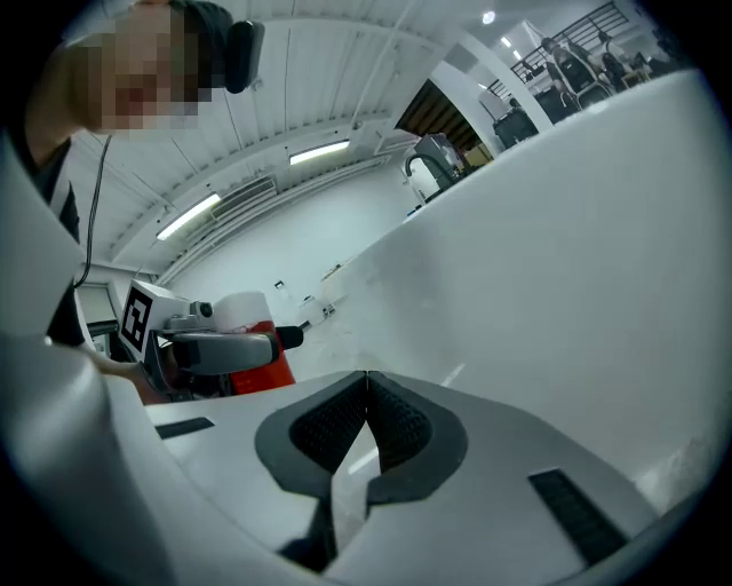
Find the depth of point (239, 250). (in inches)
The depth of point (239, 250) is 125.3 inches.
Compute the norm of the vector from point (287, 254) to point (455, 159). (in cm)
As the crow flies, point (287, 254) to point (455, 159) is 398.0 centimeters.
